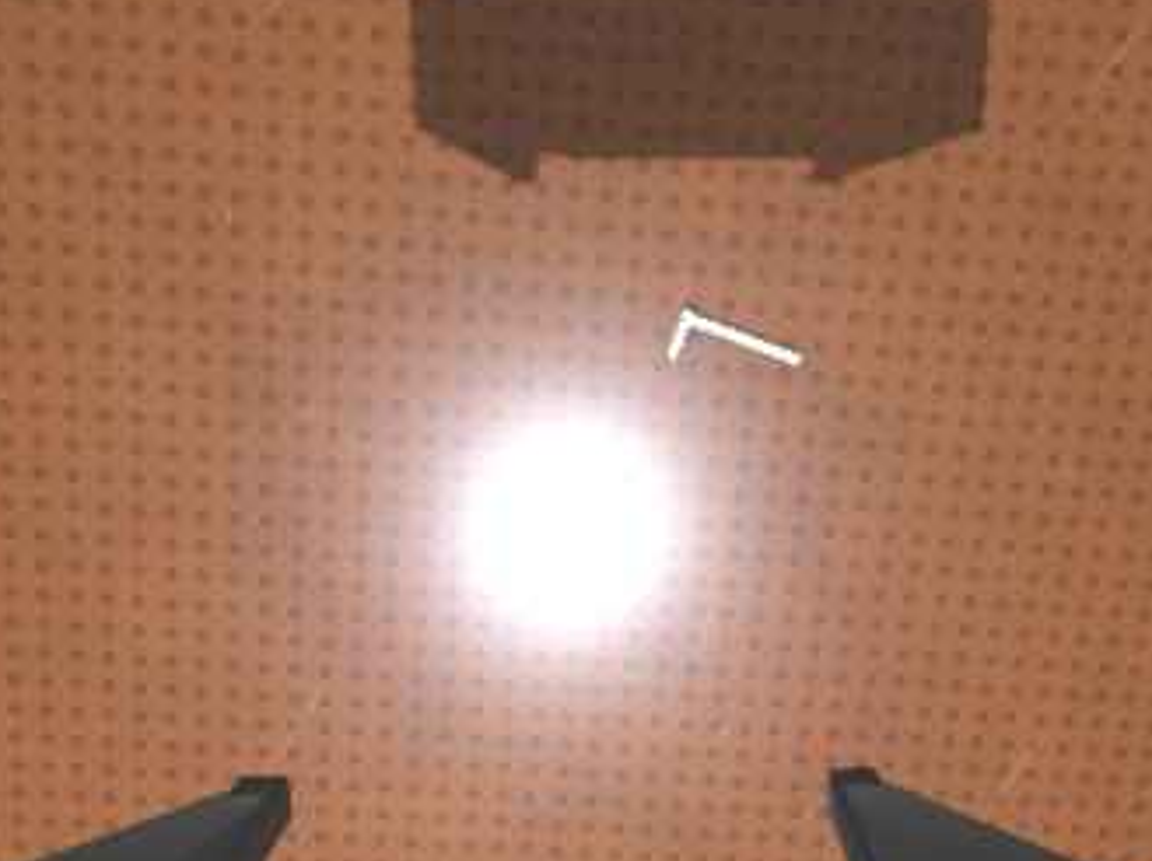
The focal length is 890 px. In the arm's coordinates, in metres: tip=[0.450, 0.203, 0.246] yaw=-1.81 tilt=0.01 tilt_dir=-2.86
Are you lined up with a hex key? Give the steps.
Hex key: at (726, 334)
Going straight down, the gripper lands at: (602, 452)
Offset right in the picture ≈ 0.052 m
Offset up in the picture ≈ 0.052 m
Picture right, in the arm's axes = (cos(yaw), sin(yaw)) = (cos(-1.81), sin(-1.81)) = (-0.237, -0.972)
Picture up, in the arm's axes = (-sin(yaw), cos(yaw)) = (0.972, -0.237)
Move = offset right · picture right + offset up · picture up = 0.052 · (-0.237, -0.972) + 0.052 · (0.972, -0.237) = (0.038, -0.063) m
New position = tip + move = (0.450, 0.203) + (0.038, -0.063) = (0.488, 0.140) m
Length of the move = √(0.038² + (-0.063)²) = 0.074 m
Lined up (within 0.02 m)? 0.074 ≥ 0.02, so no
